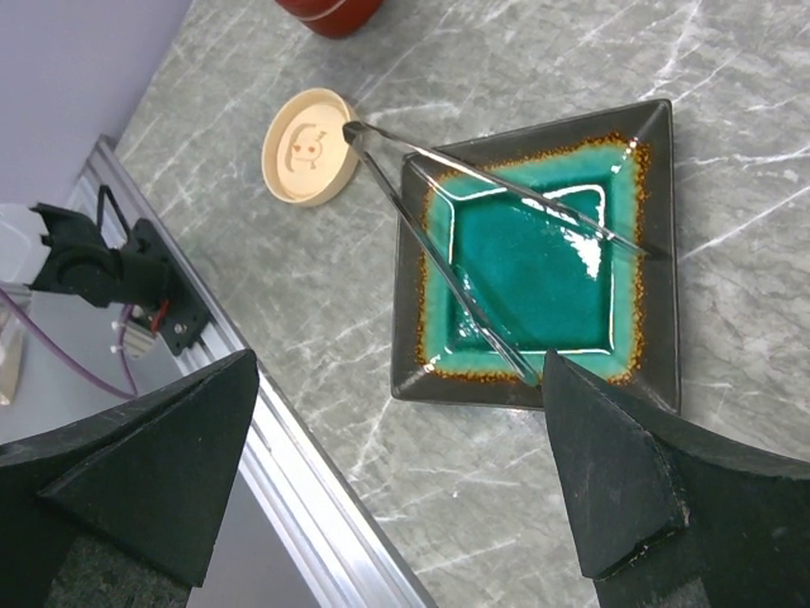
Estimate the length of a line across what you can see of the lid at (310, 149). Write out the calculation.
Real span: about 12.1 cm
Edges: (310, 90), (310, 205)
Span in the image = 205 - 90 = 115 px
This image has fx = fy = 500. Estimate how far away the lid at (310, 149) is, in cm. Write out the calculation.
Distance = focal length * real span / span in the image = 500 * 12.1 / 115 = 52.6 cm
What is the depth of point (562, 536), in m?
0.34
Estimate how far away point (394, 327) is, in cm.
40.6
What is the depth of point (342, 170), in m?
0.47
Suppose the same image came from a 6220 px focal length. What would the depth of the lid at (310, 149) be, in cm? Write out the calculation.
Distance = focal length * real span / span in the image = 6220 * 12.1 / 115 = 654.5 cm
